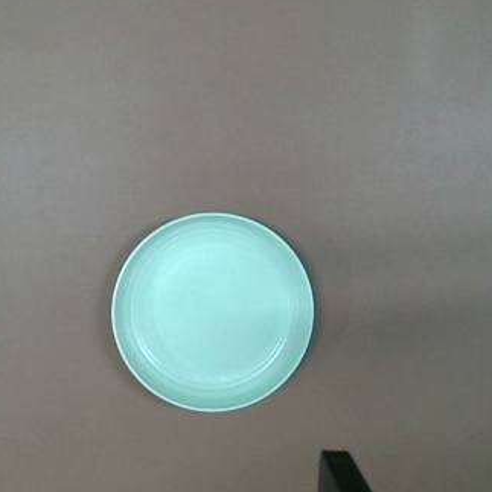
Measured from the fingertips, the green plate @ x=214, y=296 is 444 millimetres away.
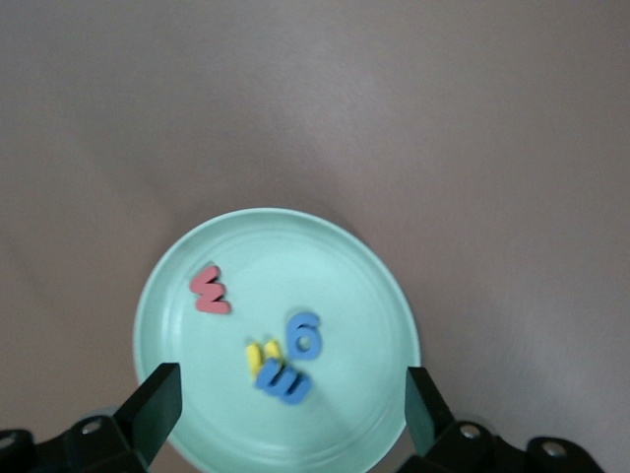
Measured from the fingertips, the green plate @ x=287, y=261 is 120 millimetres away.
